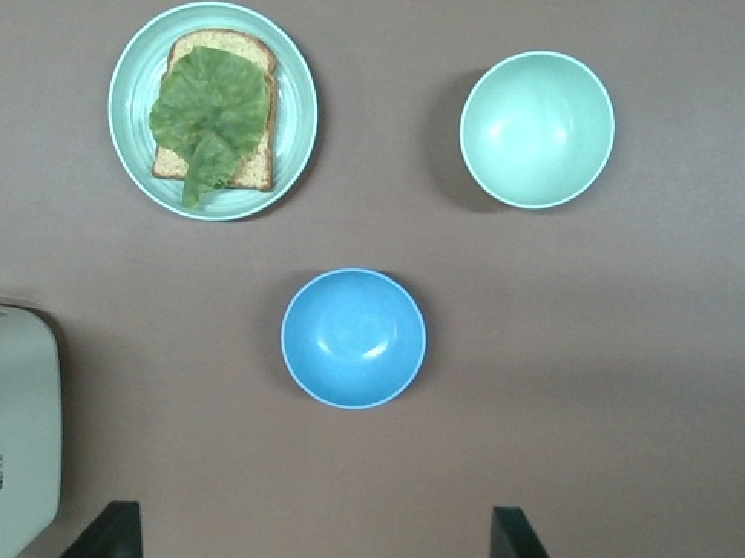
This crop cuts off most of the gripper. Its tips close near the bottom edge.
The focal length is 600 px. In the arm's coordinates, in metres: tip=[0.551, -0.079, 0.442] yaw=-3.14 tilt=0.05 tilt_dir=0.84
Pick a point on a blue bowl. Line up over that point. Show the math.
Blue bowl: at (354, 339)
Where the gripper would land: (360, 320)
Gap right in the image ~ -0.006 m
Gap up in the image ~ -0.020 m
Image right, in the arm's axes = (cos(yaw), sin(yaw)) = (cos(-3.14), sin(-3.14)) = (-1.000, -0.002)
Image up, in the arm's axes = (-sin(yaw), cos(yaw)) = (0.002, -1.000)
Move = gap right * image right + gap up * image up = -0.006 * (-1.000, -0.002) + (-0.020) * (0.002, -1.000) = (0.006, 0.020) m
Target = tip + move = (0.551, -0.079) + (0.006, 0.020) = (0.557, -0.059) m
Length of the move = sqrt(0.006**2 + 0.020**2) = 0.021 m
Lined up before the move (within 0.02 m)? 0.021 >= 0.02, so no
